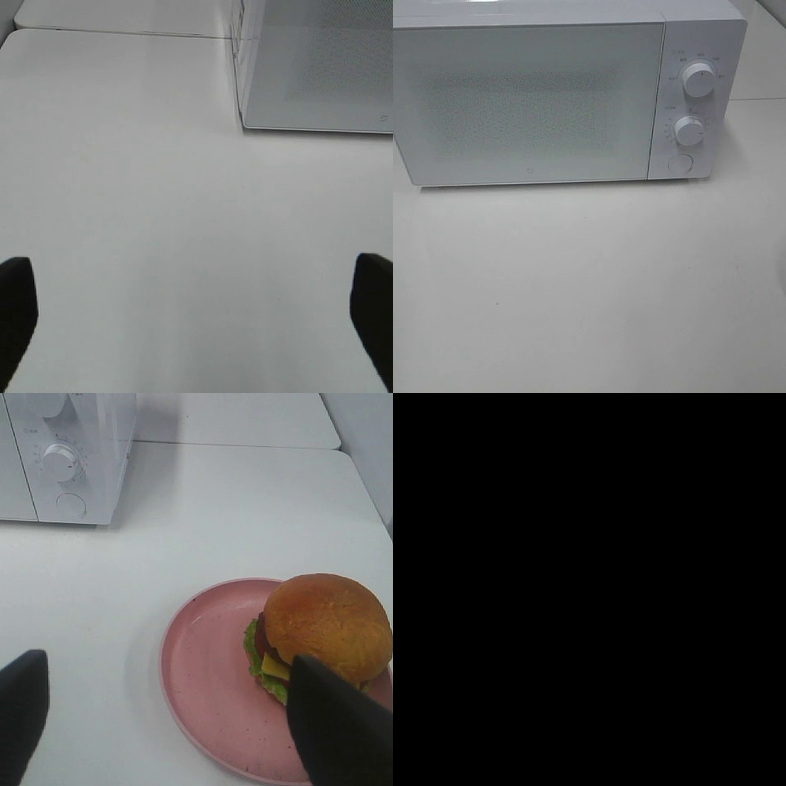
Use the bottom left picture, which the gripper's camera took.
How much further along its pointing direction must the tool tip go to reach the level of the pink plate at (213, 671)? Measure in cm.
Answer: about 22.0 centimeters
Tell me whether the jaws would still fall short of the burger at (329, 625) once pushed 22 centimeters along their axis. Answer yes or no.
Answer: no
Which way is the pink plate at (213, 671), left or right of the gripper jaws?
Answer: right
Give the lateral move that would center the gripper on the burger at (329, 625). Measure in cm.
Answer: right by 12.0 centimeters
